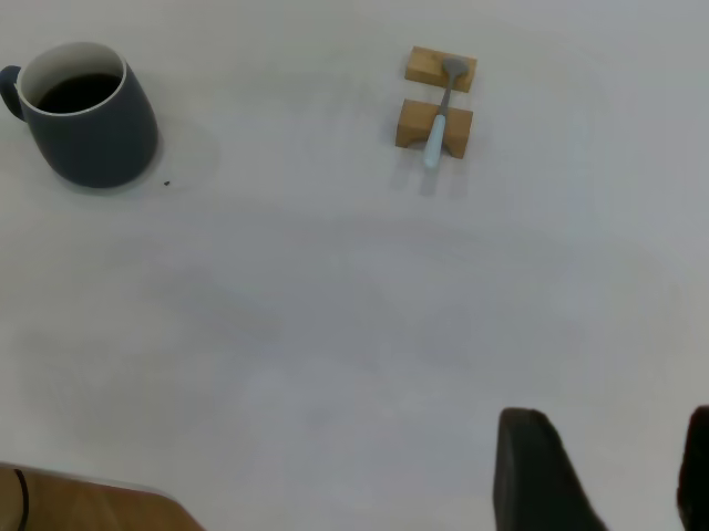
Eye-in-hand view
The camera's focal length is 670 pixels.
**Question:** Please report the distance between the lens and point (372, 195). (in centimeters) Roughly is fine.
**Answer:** 56

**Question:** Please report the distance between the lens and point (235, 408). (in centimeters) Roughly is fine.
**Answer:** 47

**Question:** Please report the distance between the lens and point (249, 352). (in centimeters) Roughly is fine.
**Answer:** 49

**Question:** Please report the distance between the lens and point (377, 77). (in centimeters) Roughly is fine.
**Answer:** 63

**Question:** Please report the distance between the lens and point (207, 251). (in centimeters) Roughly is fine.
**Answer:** 53

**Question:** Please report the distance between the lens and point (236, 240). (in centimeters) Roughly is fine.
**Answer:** 54

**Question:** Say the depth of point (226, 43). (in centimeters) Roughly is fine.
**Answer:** 64

